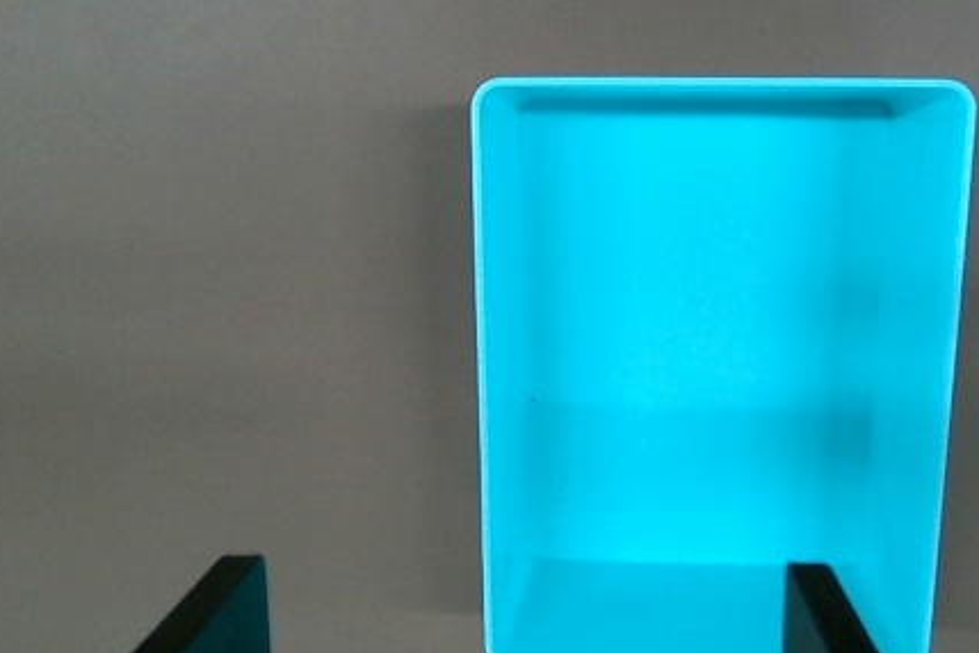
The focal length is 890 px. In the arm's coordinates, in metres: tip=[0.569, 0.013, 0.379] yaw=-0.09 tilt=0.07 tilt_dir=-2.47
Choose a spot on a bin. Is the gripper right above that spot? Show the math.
Bin: pixel (724, 304)
Spot straight below the gripper: (600, 255)
Offset right in the picture ≈ 0.075 m
Offset up in the picture ≈ -0.030 m
Picture right, in the arm's axes = (cos(yaw), sin(yaw)) = (cos(-0.09), sin(-0.09)) = (0.996, -0.090)
Picture up, in the arm's axes = (-sin(yaw), cos(yaw)) = (0.090, 0.996)
Move = offset right × picture right + offset up × picture up = 0.075 × (0.996, -0.090) + (-0.030) × (0.090, 0.996) = (0.072, -0.037) m
Goal = tip + move = (0.569, 0.013) + (0.072, -0.037) = (0.641, -0.024) m
Length of the move = √(0.072² + (-0.037)²) = 0.081 m
Lined up (within 0.02 m)? 0.081 ≥ 0.02, so no
